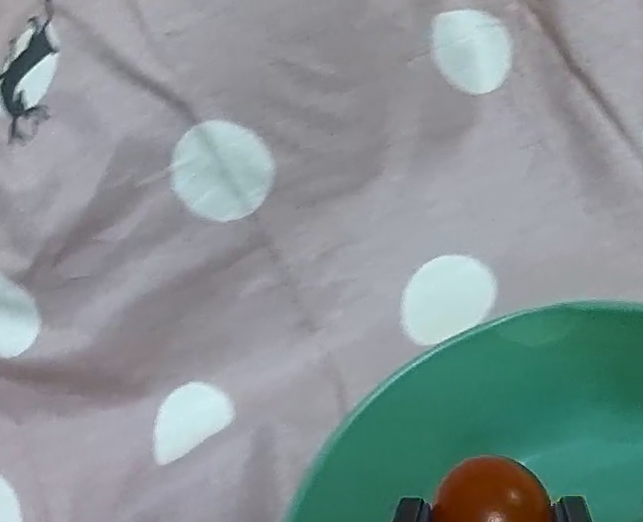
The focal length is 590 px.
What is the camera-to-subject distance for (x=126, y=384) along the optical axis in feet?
1.38

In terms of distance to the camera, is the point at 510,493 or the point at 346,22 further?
the point at 346,22

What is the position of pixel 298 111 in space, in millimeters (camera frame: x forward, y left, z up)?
(389, 19, 100)

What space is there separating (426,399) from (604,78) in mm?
255

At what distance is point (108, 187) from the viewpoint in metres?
0.38

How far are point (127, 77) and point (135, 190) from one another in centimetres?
7.6

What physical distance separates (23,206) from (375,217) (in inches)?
9.99

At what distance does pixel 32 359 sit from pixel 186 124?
0.20 m

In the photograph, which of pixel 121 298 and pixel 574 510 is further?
pixel 121 298

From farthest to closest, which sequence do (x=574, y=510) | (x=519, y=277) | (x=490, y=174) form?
(x=490, y=174), (x=519, y=277), (x=574, y=510)

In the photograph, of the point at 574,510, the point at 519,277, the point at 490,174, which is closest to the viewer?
the point at 574,510

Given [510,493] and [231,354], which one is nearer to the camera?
[510,493]

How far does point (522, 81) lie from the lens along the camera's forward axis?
396mm

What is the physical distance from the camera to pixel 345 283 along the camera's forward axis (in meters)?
0.41

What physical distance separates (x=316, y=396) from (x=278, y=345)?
0.05m

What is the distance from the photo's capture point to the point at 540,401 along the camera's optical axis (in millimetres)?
240

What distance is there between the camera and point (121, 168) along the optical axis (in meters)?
0.38

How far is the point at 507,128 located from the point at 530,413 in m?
0.23

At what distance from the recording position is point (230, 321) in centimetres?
41.6

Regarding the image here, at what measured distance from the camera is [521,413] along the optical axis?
244 millimetres

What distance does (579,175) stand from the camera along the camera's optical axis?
367 millimetres

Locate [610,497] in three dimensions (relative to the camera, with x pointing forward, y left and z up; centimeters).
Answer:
(21.7, -12.2, -10.2)

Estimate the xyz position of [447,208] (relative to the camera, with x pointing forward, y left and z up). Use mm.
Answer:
(407, -87, 37)
